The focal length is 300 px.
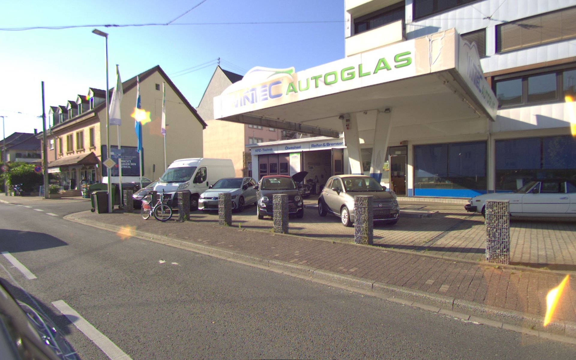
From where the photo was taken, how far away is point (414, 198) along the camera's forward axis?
51.8ft

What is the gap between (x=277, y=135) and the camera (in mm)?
46277

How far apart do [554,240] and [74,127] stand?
3835 cm

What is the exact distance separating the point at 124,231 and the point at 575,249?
11210mm

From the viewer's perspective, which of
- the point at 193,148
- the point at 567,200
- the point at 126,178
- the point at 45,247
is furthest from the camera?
the point at 193,148

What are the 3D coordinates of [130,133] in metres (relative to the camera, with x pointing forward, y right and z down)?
(29.41, -15.07, -4.33)

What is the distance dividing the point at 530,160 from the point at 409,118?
5.55 metres

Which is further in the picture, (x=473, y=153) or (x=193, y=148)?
(x=193, y=148)

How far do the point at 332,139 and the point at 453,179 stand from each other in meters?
7.67

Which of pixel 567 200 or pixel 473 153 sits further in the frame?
pixel 473 153

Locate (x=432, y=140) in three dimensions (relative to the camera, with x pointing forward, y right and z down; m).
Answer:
(15.74, 7.84, -1.99)

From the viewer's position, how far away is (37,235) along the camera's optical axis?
9206mm

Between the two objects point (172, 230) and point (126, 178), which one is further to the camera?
point (126, 178)

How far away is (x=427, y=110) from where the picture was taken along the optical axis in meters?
12.2

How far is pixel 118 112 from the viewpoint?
1591 cm

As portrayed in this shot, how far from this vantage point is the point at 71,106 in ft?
107

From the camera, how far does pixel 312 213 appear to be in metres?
11.9

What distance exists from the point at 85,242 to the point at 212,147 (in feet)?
126

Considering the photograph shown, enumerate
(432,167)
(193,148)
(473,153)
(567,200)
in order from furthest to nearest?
(193,148) → (432,167) → (473,153) → (567,200)

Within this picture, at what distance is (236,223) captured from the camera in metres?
9.84

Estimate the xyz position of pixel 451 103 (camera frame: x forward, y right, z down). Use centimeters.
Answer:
(1103, 619, -271)

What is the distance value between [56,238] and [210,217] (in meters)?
4.74

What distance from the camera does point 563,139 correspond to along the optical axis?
12617 mm
